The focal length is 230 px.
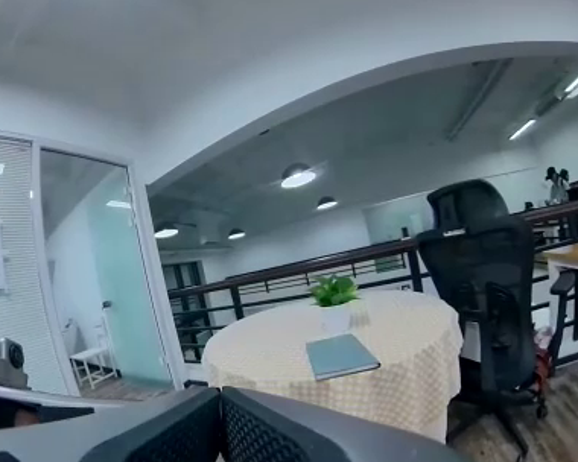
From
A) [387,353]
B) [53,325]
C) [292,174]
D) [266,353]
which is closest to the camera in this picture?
[387,353]

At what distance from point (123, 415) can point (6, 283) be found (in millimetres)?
1706

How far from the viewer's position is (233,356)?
2.201ft

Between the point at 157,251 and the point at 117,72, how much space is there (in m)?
2.150

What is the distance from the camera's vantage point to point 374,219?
20.373 ft

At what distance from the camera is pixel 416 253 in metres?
1.463

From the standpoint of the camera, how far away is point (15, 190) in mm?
866

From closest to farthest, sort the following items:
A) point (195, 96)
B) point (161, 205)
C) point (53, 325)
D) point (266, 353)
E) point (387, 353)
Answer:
point (387, 353) < point (266, 353) < point (53, 325) < point (195, 96) < point (161, 205)

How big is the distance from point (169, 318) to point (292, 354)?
5.740ft

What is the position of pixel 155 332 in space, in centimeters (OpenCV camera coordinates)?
(-120.6, 92.6, 173.1)

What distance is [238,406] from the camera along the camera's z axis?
7.9 cm

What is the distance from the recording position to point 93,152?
1571 millimetres

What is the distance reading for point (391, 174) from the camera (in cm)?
541.5

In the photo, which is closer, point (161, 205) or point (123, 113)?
point (123, 113)

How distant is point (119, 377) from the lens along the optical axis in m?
1.945

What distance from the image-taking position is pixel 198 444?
6.3 cm

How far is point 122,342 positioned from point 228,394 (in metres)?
2.769

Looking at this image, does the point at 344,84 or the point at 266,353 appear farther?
the point at 344,84

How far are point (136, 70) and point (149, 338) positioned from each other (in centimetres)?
299.9

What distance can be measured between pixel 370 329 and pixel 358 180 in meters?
5.273

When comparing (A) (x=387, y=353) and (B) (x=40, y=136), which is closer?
(A) (x=387, y=353)

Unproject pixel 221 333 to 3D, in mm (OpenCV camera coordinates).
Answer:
(-306, 485, 978)

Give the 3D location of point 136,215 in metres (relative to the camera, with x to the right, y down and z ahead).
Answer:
(-1.434, -0.207, 1.891)
